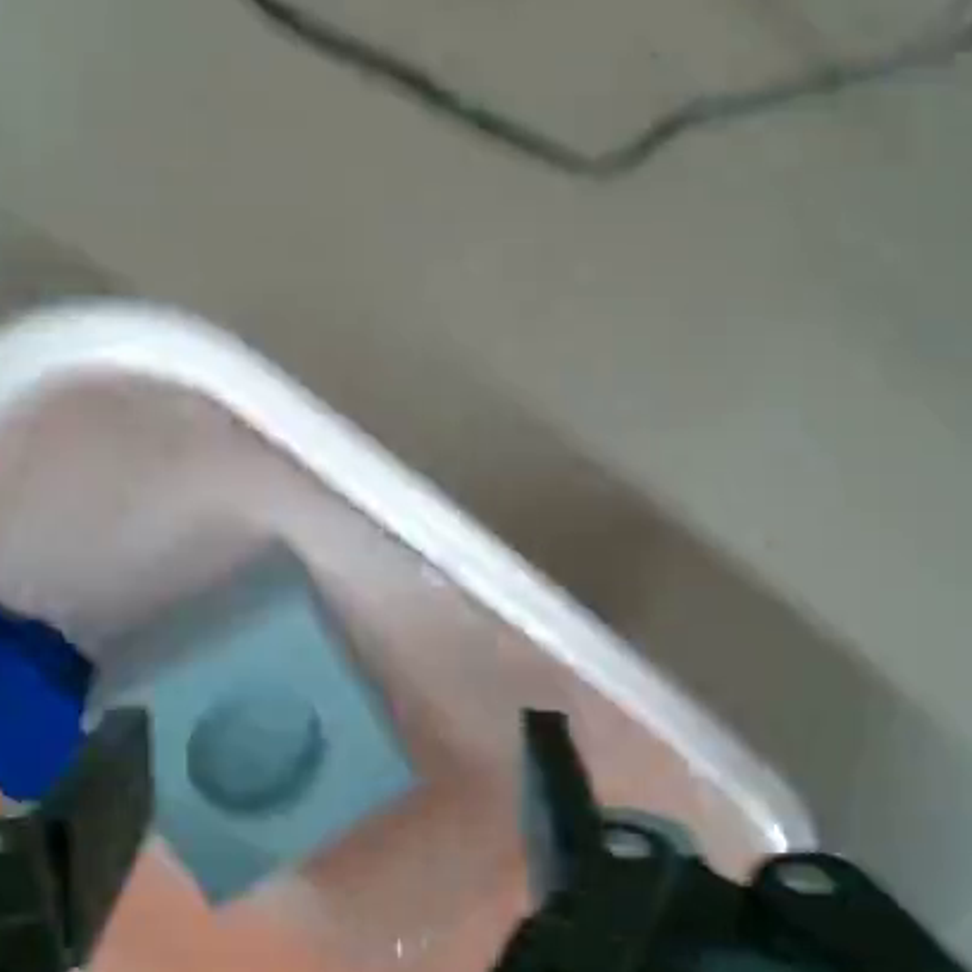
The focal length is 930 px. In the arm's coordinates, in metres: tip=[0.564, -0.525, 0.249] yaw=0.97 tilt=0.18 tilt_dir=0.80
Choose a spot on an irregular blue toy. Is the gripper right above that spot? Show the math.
Irregular blue toy: pixel (1, 696)
Going straight down, the gripper lands at: (280, 484)
Offset right in the image: about -0.107 m
Offset up in the image: about -0.071 m
Image right, in the arm's axes = (cos(yaw), sin(yaw)) = (cos(0.97), sin(0.97)) = (0.565, 0.825)
Image up, in the arm's axes = (-sin(yaw), cos(yaw)) = (-0.825, 0.565)
Move = offset right * image right + offset up * image up = -0.107 * (0.565, 0.825) + (-0.071) * (-0.825, 0.565) = (-0.002, -0.128) m
New position = tip + move = (0.564, -0.525) + (-0.002, -0.128) = (0.562, -0.653) m
Distance to move = sqrt((-0.002)^2 + (-0.128)^2) = 0.128 m
Lined up (within 0.02 m)? 0.128 >= 0.02, so no
